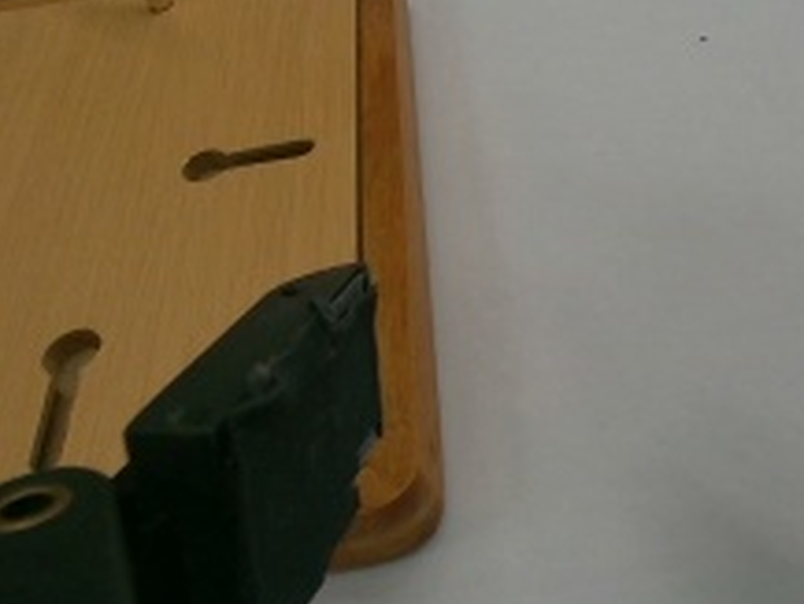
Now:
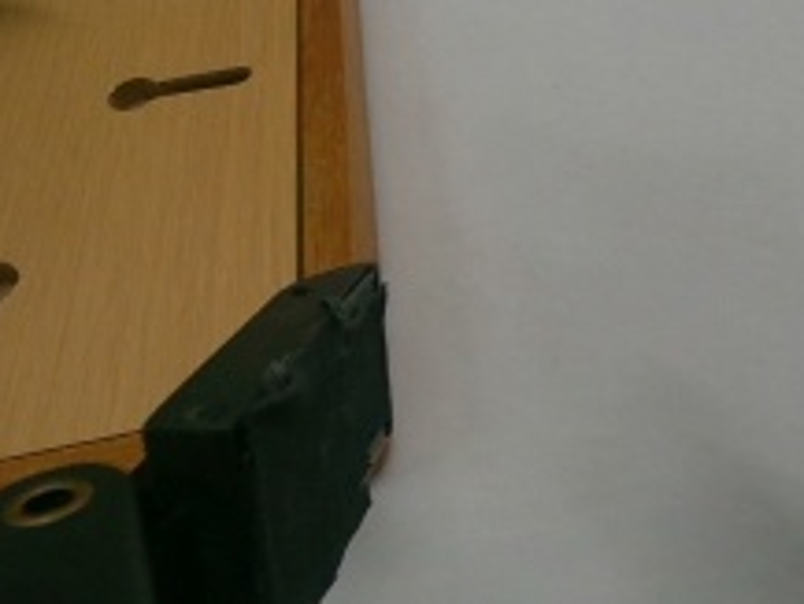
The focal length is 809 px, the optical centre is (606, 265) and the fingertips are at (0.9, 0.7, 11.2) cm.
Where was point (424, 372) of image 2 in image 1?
[474, 438]
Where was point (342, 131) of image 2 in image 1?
[400, 201]
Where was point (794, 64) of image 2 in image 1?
out of view
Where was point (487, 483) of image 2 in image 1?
[532, 549]
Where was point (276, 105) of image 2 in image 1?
[337, 176]
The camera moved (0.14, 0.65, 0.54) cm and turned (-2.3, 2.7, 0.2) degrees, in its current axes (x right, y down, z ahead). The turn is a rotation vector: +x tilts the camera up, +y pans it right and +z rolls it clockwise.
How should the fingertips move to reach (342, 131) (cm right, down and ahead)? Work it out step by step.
Match in image 1: (400, 201)
Lens distortion: small
Corrected for the turn = (400, 201) rotated by (2.3, -2.7, -0.2) degrees = (358, 168)
Shift in y = 168 - 131 = 37 px
Pixels from centre = 168 - 265 = -97 px
Depth = (focal length × move down - pixels from centre × move ahead) / shift = (809 × 0.65 - (-97) × 0.54) / 37 = (525.85 - (-52.38)) / 37 = 578.23 / 37 = 15.6 cm
Right of the camera = (x - centre x) × depth / focal length = (342 - 606) × 15.6 / 809 = -5.1 cm
Down from the camera = (y - centre y) × depth / focal length = (131 - 265) × 15.6 / 809 = -2.6 cm
From the fingertips = (right, down, depth) - fingertips = (-5.1, -2.6, 15.6) - (0.9, 0.7, 11.2) = (-6.0, -3.3, 4.4) cm
If I closed now, would that point be between the fingertips? no
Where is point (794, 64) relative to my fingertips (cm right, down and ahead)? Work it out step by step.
Match in image 1: out of view, so can't triangulate
Depth ≈ 19.1 cm
Right of the camera = (x - centre x) × depth / focal length = (794 - 606) × 19.1 / 809 = 4.4 cm
Down from the camera = (y - centre y) × depth / focal length = (64 - 265) × 19.1 / 809 = -4.7 cm
From the fingertips = (right, down, depth) - fingertips = (4.4, -4.7, 19.1) - (0.9, 0.7, 11.2) = (3.5, -5.4, 7.9) cm
If I closed now, would that point be between the fingertips? no
